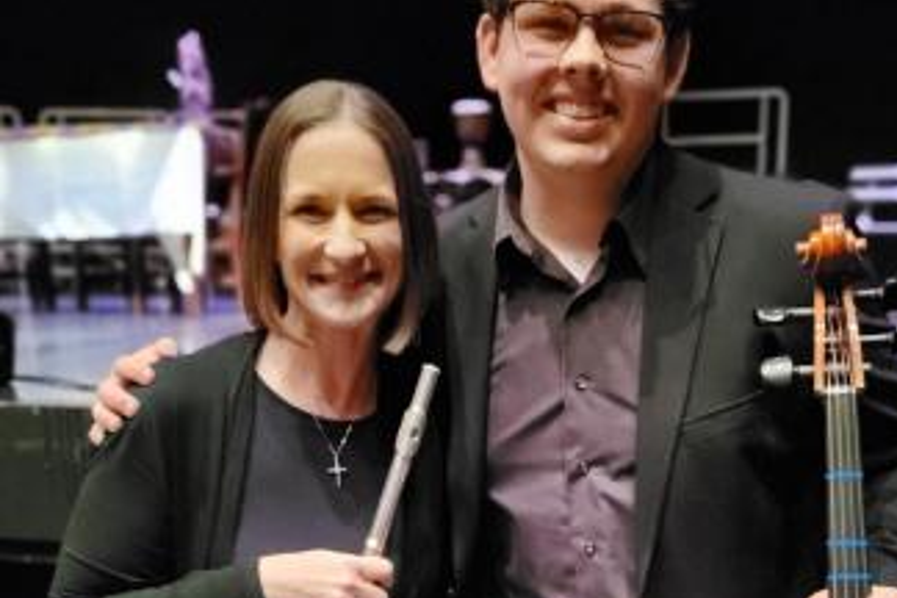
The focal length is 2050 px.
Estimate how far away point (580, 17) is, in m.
1.956
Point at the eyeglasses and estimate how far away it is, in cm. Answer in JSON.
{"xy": [568, 20], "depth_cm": 196.2}
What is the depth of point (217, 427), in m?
1.980
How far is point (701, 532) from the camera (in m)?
2.028
